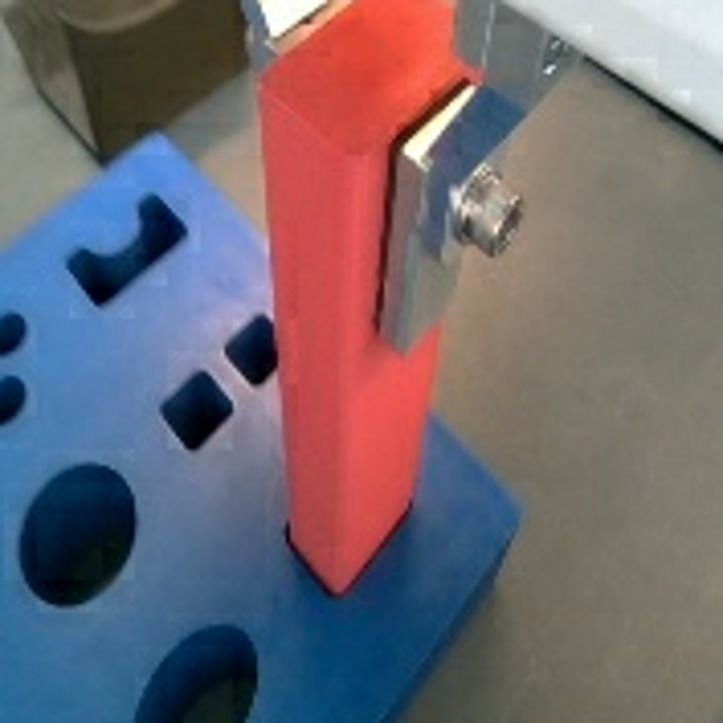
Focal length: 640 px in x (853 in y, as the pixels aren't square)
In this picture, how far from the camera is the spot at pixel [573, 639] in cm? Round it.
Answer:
27
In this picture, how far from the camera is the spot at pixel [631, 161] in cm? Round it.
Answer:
41
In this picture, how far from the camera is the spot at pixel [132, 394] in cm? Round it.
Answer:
25
